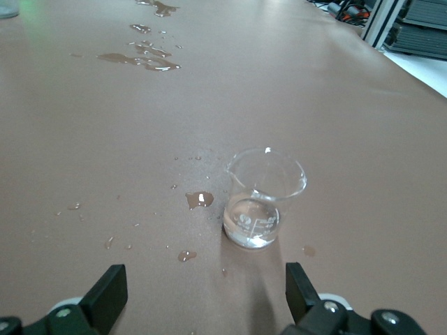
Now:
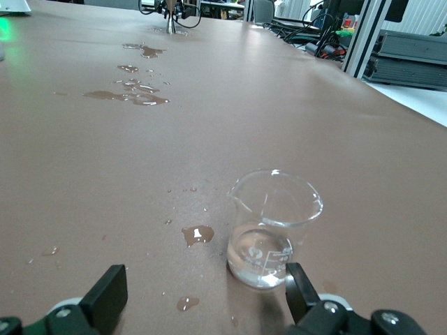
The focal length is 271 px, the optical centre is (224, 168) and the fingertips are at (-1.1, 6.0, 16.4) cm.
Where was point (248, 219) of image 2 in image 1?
[242, 190]
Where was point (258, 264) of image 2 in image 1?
[247, 228]
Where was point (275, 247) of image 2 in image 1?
[265, 214]
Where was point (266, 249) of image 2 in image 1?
[255, 216]
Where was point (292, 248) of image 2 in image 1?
[279, 217]
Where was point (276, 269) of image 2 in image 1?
[263, 234]
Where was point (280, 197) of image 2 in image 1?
[271, 173]
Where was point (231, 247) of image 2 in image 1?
[226, 212]
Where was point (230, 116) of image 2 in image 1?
[239, 86]
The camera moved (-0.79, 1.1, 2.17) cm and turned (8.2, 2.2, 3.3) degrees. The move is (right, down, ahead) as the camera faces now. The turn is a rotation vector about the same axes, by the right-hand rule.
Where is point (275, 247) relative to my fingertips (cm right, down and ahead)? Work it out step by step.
In image 1: (265, 214)
Lens distortion: small
Without the rotation = (265, 214) rotated by (-8.2, -2.2, -3.3) degrees = (259, 253)
Shift in x = 259 - 275 = -16 px
Pixels from centre = 259 - 224 = 35 px
Depth = (focal length × move right - pixels from centre × move ahead) / shift = (271 × (-0.79) - 35 × 2.17) / (-16) = (-214.09 - 75.95) / (-16) = -290.04 / (-16) = 18.1 cm
Right of the camera = (x - centre x) × depth / focal length = (275 - 224) × 18.1 / 271 = 3.4 cm
Down from the camera = (y - centre y) × depth / focal length = (247 - 168) × 18.1 / 271 = 5.3 cm
Offset = (right, down, depth) - fingertips = (3.4, 5.3, 18.1) - (-1.1, 6.0, 16.4) = (4.5, -0.7, 1.7) cm
Between the fingers? no
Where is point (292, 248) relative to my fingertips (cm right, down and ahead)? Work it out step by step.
In image 1: (279, 217)
Lens distortion: small
Without the rotation = (279, 217) rotated by (-8.2, -2.2, -3.3) degrees = (274, 255)
Shift in x = 274 - 292 = -18 px
Pixels from centre = 274 - 224 = 50 px
Depth = (focal length × move right - pixels from centre × move ahead) / shift = (271 × (-0.79) - 50 × 2.17) / (-18) = (-214.09 - 108.5) / (-18) = -322.59 / (-18) = 17.9 cm
Right of the camera = (x - centre x) × depth / focal length = (292 - 224) × 17.9 / 271 = 4.5 cm
Down from the camera = (y - centre y) × depth / focal length = (248 - 168) × 17.9 / 271 = 5.3 cm
Offset = (right, down, depth) - fingertips = (4.5, 5.3, 17.9) - (-1.1, 6.0, 16.4) = (5.6, -0.7, 1.5) cm
Between the fingers? no
